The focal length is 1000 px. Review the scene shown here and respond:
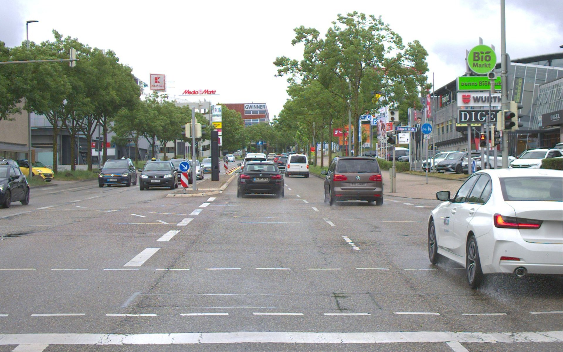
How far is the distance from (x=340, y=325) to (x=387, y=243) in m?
8.93

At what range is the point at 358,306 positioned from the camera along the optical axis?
10309mm

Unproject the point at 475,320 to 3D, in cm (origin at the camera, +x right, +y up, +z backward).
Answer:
(189, -142, -968)

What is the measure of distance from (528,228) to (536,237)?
0.46 feet

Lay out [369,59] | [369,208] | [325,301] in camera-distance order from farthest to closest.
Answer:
[369,59] > [369,208] > [325,301]

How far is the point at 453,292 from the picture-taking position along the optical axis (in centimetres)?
1161

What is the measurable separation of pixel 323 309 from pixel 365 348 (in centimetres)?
187

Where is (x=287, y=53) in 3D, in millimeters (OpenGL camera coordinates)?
(503, 7204, -61417)

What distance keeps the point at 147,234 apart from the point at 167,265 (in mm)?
5417

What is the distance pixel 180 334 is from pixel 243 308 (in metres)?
1.67

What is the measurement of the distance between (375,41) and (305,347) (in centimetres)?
5365

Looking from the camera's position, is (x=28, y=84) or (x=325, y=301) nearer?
(x=325, y=301)

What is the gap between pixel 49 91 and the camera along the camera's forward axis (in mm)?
59155

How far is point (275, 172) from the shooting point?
3880 cm

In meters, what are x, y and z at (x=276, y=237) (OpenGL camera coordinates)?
(-0.05, -1.21, -18.87)

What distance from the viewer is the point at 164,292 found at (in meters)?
11.1

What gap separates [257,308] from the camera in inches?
401

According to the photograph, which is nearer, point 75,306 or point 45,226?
point 75,306

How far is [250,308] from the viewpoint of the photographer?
10.2 m

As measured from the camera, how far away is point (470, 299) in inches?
429

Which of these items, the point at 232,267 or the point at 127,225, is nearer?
the point at 232,267

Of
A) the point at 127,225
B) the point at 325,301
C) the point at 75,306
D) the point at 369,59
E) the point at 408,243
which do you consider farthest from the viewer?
the point at 369,59

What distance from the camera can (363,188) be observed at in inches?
1239
